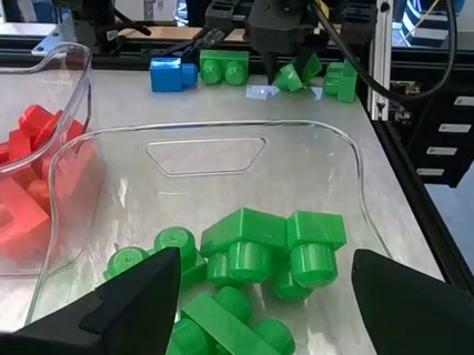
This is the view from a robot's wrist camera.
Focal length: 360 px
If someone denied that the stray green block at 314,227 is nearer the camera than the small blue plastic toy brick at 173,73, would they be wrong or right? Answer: Wrong.
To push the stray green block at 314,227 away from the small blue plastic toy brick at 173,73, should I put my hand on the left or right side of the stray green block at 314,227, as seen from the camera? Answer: Left.
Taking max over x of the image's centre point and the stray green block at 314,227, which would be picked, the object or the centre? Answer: The object.
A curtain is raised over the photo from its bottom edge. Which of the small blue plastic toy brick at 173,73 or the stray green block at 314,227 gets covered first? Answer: The stray green block.
